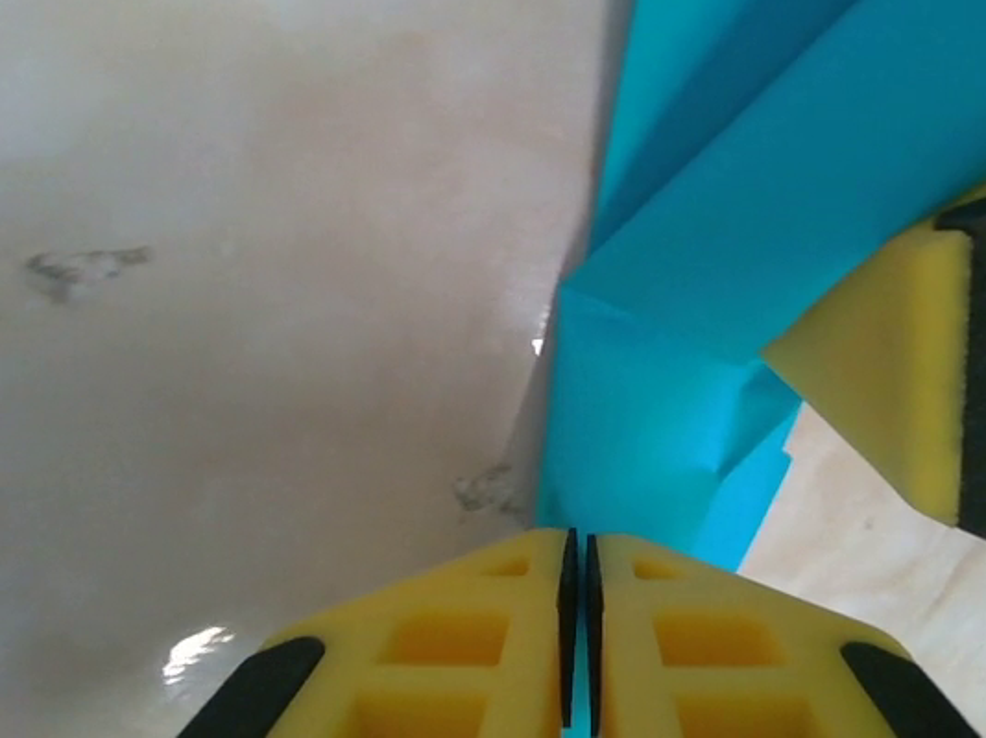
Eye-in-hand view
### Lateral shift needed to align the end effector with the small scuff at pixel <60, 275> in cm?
5.5 cm to the left

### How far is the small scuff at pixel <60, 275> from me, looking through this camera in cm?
7.5 cm

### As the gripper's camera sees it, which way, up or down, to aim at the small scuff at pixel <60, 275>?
Up

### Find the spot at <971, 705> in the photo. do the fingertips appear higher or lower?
Higher

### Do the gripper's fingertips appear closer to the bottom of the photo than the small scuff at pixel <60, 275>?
Yes

